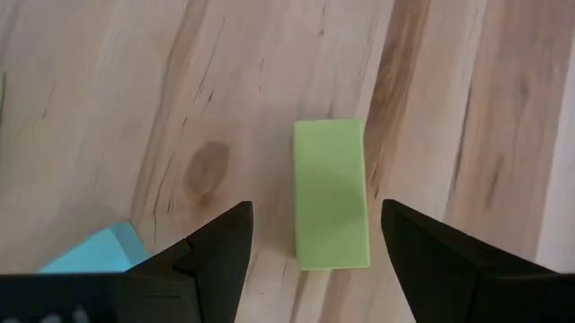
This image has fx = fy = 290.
**Question:** Suppose a robot labels objects in order along a horizontal pass, and the light blue block seen at (94,256) gets an earlier label than the lime green bar. Did it start at the right or left?
**Answer:** left

**Question:** Moving from the lime green bar to the light blue block seen at (94,256), does the horizontal pixel coordinate increase?
**Answer:** no

**Question:** If this image were a map with north pointing down, which of the lime green bar or the light blue block seen at (94,256) would lie further north?
**Answer:** the light blue block

**Question:** If pixels are streamed from the bottom row upward, does the light blue block seen at (94,256) arrive before the lime green bar?
**Answer:** yes

